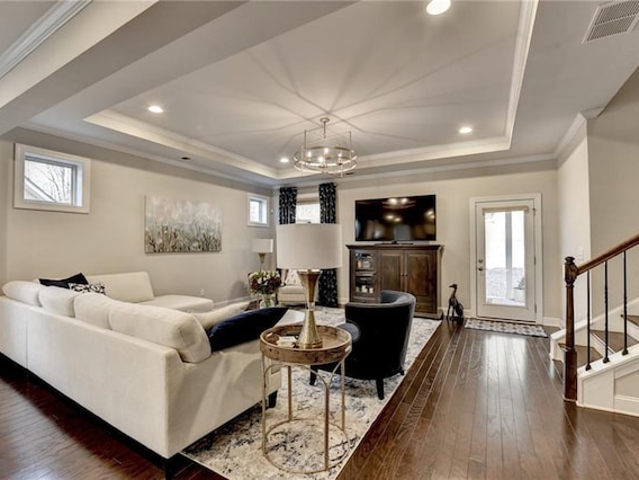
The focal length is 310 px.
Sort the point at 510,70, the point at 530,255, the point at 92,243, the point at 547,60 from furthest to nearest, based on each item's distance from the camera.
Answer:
the point at 530,255
the point at 92,243
the point at 510,70
the point at 547,60

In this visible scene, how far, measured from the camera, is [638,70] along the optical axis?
320 cm

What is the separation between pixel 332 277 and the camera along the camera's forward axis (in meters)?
6.62

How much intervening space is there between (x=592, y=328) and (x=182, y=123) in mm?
5389

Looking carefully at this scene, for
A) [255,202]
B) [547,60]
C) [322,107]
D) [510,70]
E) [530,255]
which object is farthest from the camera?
[255,202]

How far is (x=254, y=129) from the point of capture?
4.32m

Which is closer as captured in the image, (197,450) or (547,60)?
(197,450)

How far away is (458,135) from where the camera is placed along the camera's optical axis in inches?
183

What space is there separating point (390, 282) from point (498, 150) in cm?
277

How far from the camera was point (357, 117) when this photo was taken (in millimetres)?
3931

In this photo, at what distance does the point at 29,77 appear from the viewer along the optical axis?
2.45 metres

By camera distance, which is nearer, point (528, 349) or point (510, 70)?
point (510, 70)

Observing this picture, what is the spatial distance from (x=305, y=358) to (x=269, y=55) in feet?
7.83

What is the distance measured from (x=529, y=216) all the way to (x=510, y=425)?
12.7 ft

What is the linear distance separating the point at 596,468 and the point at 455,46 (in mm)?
3008

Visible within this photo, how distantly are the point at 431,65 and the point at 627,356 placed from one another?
2820mm

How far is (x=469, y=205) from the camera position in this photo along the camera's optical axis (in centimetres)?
551

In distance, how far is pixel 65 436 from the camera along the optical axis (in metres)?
2.14

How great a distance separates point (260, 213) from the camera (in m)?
7.38

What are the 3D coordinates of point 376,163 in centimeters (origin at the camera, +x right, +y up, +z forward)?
(104, 139, 573)

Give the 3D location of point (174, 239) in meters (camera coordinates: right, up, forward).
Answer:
(-2.43, 0.01, 5.26)

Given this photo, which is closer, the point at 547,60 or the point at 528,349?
the point at 547,60

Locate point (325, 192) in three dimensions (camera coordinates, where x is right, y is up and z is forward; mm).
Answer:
(133, 1031, 6734)
